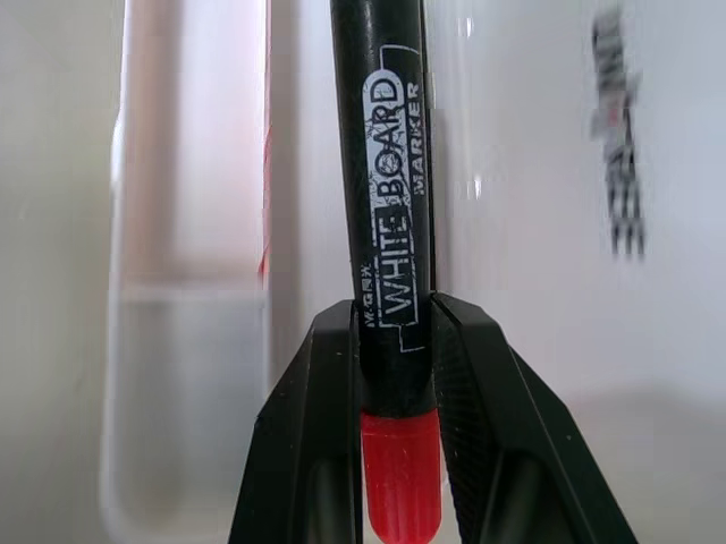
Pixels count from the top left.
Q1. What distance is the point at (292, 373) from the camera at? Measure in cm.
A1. It's about 7.1 centimetres away.

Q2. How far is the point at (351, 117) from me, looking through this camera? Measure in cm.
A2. Around 8.8 centimetres.

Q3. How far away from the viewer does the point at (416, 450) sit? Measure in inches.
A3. 3.8 inches from the camera.

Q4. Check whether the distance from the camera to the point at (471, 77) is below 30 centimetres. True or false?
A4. True.

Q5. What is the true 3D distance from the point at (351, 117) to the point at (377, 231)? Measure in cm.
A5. It comes to 2.3 centimetres.

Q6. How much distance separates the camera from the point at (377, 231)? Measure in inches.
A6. About 3.5 inches.

